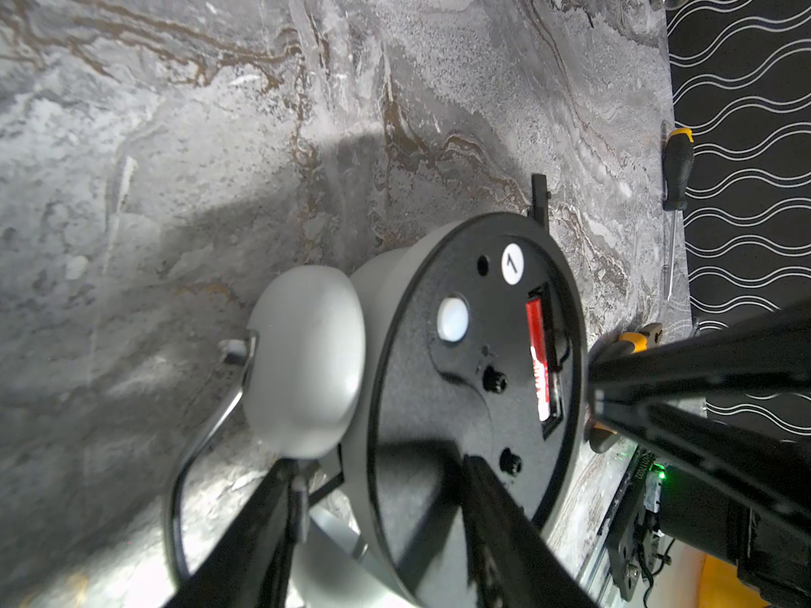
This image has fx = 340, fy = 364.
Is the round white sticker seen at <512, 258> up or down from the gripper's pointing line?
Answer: up
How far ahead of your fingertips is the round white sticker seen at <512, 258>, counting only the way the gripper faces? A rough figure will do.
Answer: 4 centimeters
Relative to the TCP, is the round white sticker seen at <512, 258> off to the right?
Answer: yes
